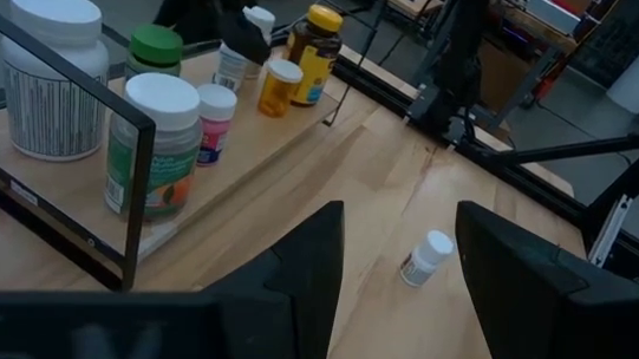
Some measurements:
### Suppose the small white bottle at column 431, row 252 stays put and the pink bottle at column 216, row 96 is blown toward it. Would the pink bottle at column 216, row 96 drift to the right in the photo?
yes

### If the image is given a quarter turn counterclockwise, would the small white bottle at column 431, row 252 end up below or above the yellow cap at column 324, row 17?
above

### Suppose the yellow cap at column 324, row 17 and the pink bottle at column 216, row 96 swapped positions. From the camera's view, which side of the yellow cap at column 324, row 17 would the pink bottle at column 216, row 96 sit on, left or right?
right

